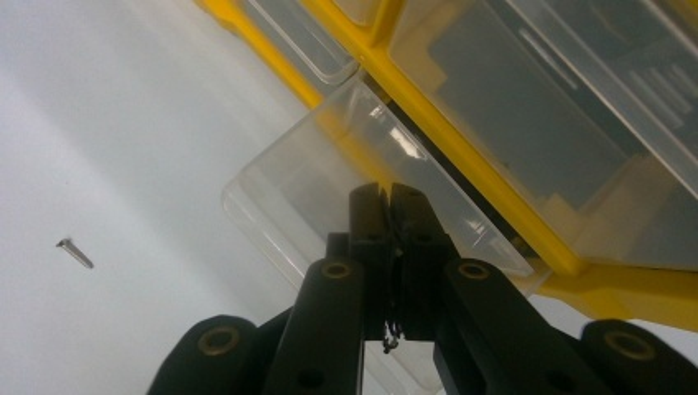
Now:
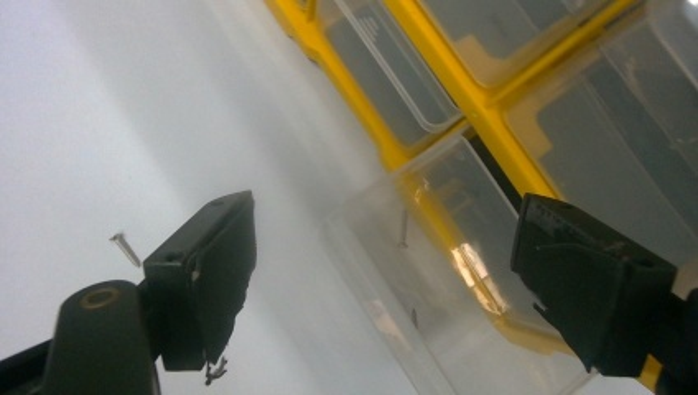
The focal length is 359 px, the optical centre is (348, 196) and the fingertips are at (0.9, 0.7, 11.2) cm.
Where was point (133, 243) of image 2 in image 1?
[81, 246]
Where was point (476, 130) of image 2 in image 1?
[369, 72]
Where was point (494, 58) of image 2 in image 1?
out of view
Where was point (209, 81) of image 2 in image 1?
[130, 71]
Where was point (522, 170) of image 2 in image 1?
[417, 106]
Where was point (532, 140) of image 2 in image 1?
[423, 75]
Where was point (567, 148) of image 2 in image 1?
[463, 78]
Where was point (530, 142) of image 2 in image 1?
[421, 77]
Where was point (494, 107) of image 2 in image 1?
[378, 46]
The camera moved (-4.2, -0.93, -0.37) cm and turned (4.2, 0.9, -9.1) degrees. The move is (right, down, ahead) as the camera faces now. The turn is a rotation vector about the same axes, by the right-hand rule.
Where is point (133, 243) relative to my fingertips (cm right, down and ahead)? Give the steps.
Same point in image 1: (81, 246)
Lens distortion: small
Without the rotation = (81, 246) rotated by (-4.2, -0.9, 9.1) degrees = (63, 229)
Disparity in x = 63 - 133 = -70 px
Pixels from centre = 63 - 348 = -285 px
Depth = (focal length · move right - pixels from centre · move ahead) / disparity = (359 · (-4.2) - (-285) · (-0.37)) / (-70) = (-1507.8 - 105.45) / (-70) = -1613.25 / (-70) = 23.0 cm
Right of the camera ≈ -13.9 cm
Down from the camera ≈ 3.1 cm
From the fingertips = (right, down, depth) - fingertips = (-13.9, 3.1, 23.0) - (0.9, 0.7, 11.2) = (-14.8, 2.4, 11.8) cm
Would closing now pinch that exact spot? no
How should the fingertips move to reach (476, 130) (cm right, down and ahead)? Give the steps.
Same point in image 1: (369, 72)
Lens distortion: small
Without the rotation = (369, 72) rotated by (-4.2, -0.9, 9.1) degrees = (380, 105)
Disparity in x = 380 - 476 = -96 px
Pixels from centre = 380 - 348 = 32 px
Depth = (focal length · move right - pixels from centre · move ahead) / disparity = (359 · (-4.2) - 32 · (-0.37)) / (-96) = (-1507.8 - (-11.84)) / (-96) = -1495.96 / (-96) = 15.6 cm
Right of the camera = (x - centre x) · depth / focal length = (476 - 348) · 15.6 / 359 = 5.6 cm
Down from the camera = (y - centre y) · depth / focal length = (130 - 196) · 15.6 / 359 = -2.9 cm
From the fingertips = (right, down, depth) - fingertips = (5.6, -2.9, 15.6) - (0.9, 0.7, 11.2) = (4.7, -3.6, 4.4) cm
Would closing now pinch that exact spot? no
